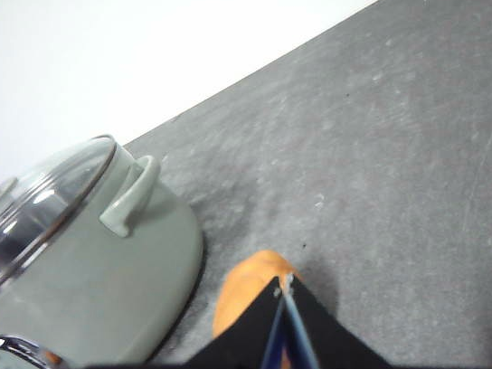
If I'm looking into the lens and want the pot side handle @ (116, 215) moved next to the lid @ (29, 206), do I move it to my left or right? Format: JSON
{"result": "right"}
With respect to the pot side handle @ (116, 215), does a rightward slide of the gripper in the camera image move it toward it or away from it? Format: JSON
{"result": "away from it"}
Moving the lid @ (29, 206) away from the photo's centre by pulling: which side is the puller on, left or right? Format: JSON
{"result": "left"}
